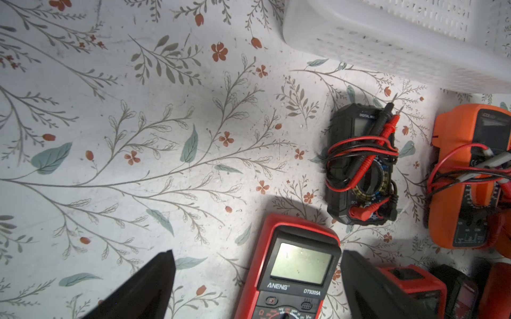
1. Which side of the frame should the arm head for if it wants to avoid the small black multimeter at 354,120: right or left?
left
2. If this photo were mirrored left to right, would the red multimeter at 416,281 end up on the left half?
yes
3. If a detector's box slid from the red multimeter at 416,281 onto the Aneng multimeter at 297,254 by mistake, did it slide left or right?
left
